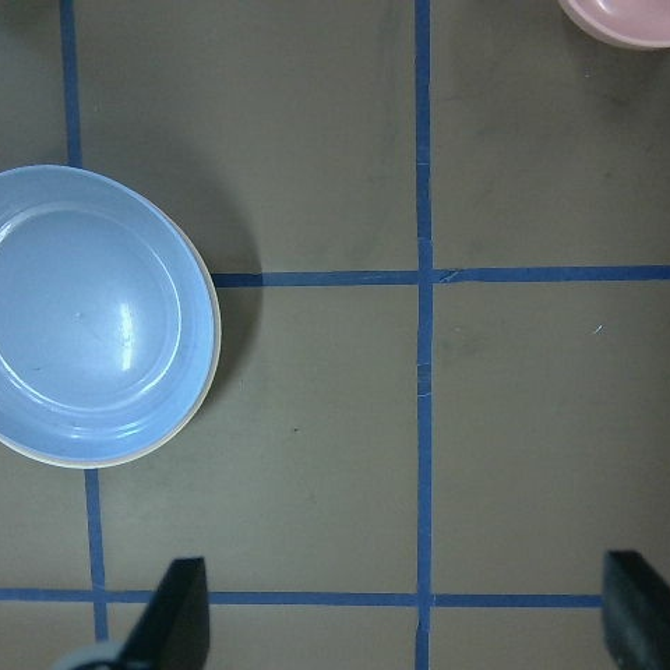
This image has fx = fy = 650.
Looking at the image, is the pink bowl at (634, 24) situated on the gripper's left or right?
Right, that's it.
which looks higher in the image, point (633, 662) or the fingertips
The fingertips are higher in the image.
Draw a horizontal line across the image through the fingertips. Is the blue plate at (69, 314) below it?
No.
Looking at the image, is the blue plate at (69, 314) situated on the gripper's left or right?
Left, that's it.
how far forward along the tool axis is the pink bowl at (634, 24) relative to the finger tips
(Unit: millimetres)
It's 284 millimetres.
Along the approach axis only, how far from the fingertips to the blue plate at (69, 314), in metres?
Roughly 0.308 metres.
